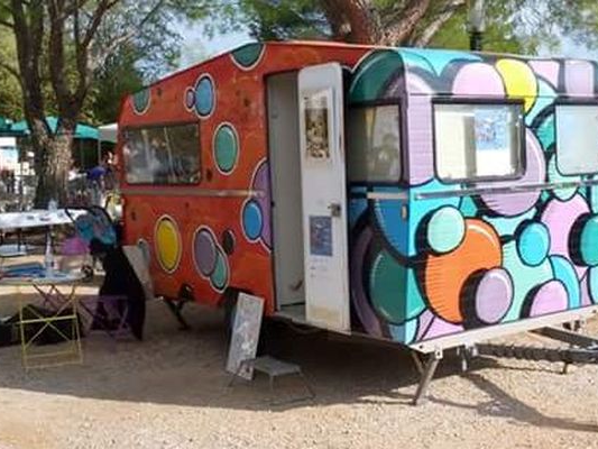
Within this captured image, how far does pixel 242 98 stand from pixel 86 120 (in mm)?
29663

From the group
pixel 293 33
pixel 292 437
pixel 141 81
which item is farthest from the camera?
pixel 141 81

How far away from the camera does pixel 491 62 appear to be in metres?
6.45

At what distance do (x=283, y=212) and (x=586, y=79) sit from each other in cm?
249

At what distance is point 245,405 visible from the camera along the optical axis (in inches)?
259

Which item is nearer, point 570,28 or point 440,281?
point 440,281

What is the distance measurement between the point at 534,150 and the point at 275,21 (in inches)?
485

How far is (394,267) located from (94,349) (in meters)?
3.54

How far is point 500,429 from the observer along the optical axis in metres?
5.84

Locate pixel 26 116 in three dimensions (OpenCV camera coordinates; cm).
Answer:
(-552, -219, 1928)

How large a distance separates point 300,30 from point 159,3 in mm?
4471

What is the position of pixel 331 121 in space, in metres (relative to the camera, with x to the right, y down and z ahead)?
(0.22, -0.68, 6.30)

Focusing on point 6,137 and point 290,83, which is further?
point 6,137

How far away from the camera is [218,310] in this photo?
973 centimetres

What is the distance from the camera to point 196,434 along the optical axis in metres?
5.89

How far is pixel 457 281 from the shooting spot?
20.7 ft

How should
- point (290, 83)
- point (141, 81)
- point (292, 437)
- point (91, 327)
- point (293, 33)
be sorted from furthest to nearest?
point (141, 81) > point (293, 33) > point (91, 327) > point (290, 83) > point (292, 437)

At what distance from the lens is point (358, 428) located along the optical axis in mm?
5936

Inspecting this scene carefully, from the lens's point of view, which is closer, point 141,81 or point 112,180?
point 112,180

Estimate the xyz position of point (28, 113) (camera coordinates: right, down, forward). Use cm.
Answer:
(-542, -221, 1908)

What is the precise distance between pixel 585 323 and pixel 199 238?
11.4 ft

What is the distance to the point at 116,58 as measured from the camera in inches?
1192

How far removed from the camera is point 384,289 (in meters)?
6.22
